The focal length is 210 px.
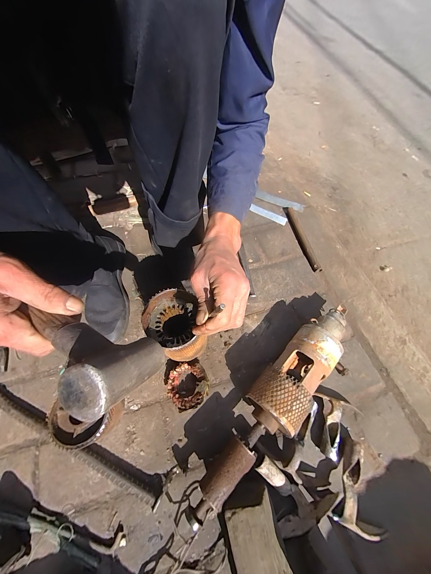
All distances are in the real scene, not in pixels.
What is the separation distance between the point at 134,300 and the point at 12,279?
0.376 m

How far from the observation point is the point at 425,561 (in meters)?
0.361

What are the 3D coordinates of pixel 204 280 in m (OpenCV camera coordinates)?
(-0.014, -0.008, 0.274)

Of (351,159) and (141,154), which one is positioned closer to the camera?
(141,154)

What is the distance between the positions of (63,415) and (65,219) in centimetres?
34.1

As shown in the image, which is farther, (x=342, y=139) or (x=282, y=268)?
(x=342, y=139)

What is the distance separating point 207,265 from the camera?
27.3 cm

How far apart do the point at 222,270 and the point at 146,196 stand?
8.58 inches

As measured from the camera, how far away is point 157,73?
19.2 centimetres

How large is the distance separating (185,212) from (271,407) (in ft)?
1.150

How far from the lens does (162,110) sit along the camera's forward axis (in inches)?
8.82

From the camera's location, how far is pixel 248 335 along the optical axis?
516 millimetres

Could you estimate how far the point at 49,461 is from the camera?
40.5cm

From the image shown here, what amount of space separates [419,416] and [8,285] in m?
0.729

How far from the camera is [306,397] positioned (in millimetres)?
374

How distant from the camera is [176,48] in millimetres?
175

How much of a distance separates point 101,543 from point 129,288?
475mm

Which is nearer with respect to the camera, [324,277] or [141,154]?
[141,154]

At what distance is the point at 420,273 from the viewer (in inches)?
33.15

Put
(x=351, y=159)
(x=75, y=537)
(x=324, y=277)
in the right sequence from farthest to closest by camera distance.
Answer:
(x=351, y=159) > (x=324, y=277) > (x=75, y=537)

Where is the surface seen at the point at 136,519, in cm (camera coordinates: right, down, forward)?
(-13.8, 40.7, 37.4)

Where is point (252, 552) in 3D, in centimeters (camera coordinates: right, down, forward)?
(5.1, 36.6, 29.5)

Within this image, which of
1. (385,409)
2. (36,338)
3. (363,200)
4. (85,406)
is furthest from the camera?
(363,200)
